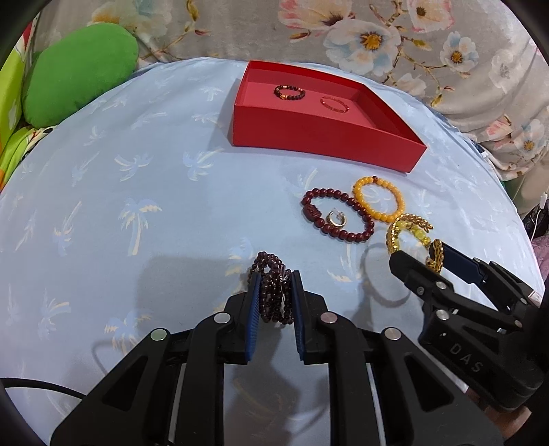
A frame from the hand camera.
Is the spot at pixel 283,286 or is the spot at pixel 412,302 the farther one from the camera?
the spot at pixel 412,302
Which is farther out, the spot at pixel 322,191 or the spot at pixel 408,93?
the spot at pixel 408,93
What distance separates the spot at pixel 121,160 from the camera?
roughly 181 mm
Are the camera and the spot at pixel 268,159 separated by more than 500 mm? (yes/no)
no
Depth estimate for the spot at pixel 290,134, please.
roughly 202 mm
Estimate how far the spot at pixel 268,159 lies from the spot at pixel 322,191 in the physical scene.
roughly 65 mm
